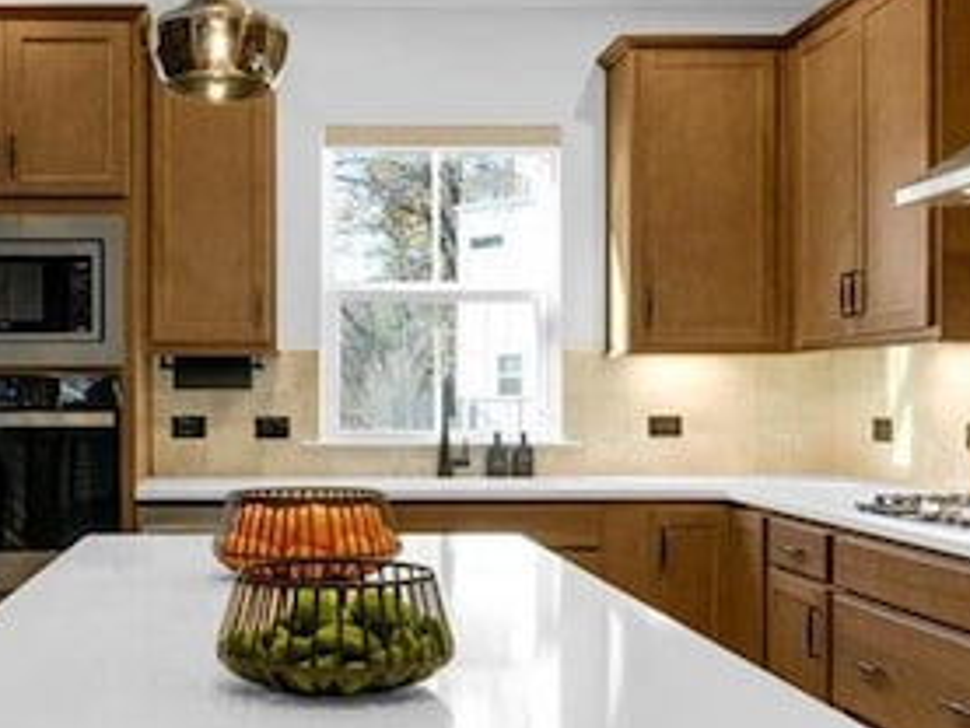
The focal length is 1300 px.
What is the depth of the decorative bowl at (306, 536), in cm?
198.6
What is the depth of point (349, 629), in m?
1.378
